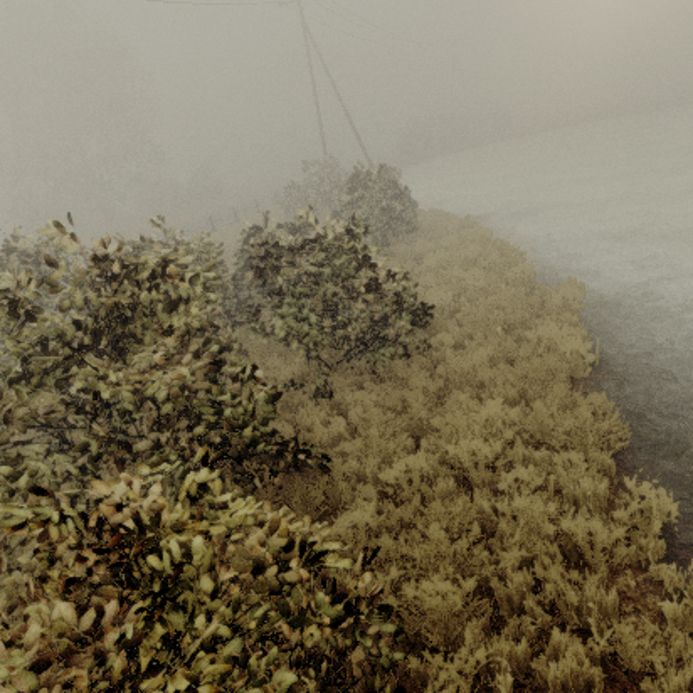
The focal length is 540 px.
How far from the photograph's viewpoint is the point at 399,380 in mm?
8547

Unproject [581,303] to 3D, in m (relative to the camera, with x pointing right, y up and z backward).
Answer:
(4.60, 0.86, -10.36)

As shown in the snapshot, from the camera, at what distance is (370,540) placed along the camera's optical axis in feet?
18.8

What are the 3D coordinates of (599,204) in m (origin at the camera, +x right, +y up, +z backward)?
(9.28, 5.23, -19.10)

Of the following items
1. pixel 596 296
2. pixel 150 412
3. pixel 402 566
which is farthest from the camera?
pixel 596 296

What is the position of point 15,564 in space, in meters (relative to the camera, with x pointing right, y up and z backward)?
(-4.02, -2.62, -6.90)

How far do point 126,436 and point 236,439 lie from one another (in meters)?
1.14

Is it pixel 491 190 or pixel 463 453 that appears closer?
pixel 463 453

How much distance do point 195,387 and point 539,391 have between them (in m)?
4.84

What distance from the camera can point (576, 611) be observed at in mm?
4330

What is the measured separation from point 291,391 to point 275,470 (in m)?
3.37

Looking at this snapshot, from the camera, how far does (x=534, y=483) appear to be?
5.84 m

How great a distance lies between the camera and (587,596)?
4.49 metres

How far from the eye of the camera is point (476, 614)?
4.69m

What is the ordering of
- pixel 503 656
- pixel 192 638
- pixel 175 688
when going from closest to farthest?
pixel 175 688 → pixel 192 638 → pixel 503 656

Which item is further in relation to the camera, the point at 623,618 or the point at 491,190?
the point at 491,190

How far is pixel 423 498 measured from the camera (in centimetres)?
654

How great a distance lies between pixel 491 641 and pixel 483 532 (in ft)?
4.82

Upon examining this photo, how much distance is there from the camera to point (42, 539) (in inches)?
104

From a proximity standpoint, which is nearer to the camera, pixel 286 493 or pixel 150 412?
pixel 150 412
